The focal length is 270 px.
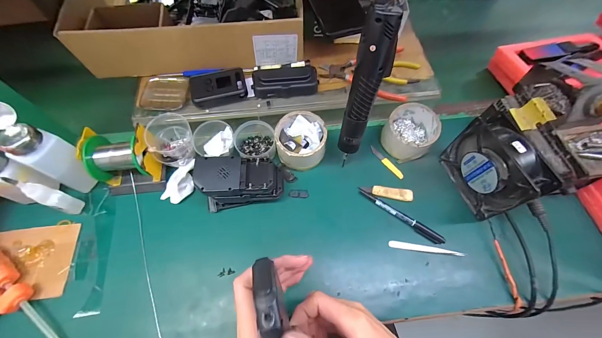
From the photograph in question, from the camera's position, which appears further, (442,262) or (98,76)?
(98,76)

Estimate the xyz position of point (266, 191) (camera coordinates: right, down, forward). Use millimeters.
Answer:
(-51, 33, 391)

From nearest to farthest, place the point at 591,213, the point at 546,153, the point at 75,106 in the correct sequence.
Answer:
the point at 546,153, the point at 591,213, the point at 75,106

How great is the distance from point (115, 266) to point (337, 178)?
1.158ft

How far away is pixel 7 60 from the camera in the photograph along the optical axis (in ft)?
1.44

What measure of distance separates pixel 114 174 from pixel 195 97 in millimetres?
181

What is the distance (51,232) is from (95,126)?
0.25 meters

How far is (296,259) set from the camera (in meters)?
0.28

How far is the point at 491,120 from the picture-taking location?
37.1 centimetres

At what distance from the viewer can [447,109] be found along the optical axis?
1.681 feet

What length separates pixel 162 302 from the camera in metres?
0.36

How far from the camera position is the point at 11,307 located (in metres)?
0.34

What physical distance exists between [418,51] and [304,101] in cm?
23.1

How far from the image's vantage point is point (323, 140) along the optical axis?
1.340 feet

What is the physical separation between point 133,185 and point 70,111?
250mm

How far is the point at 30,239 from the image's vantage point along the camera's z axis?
398 mm

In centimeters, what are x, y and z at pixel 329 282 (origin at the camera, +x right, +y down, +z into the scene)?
(4.1, 16.2, 38.0)

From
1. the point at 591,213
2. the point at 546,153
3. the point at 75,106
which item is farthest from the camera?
the point at 75,106

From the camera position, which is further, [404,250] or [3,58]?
[3,58]

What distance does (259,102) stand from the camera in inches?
17.30

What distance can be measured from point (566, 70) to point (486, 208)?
201 millimetres

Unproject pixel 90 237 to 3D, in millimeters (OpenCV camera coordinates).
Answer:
(-318, 104, 403)

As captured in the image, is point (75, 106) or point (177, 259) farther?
point (75, 106)
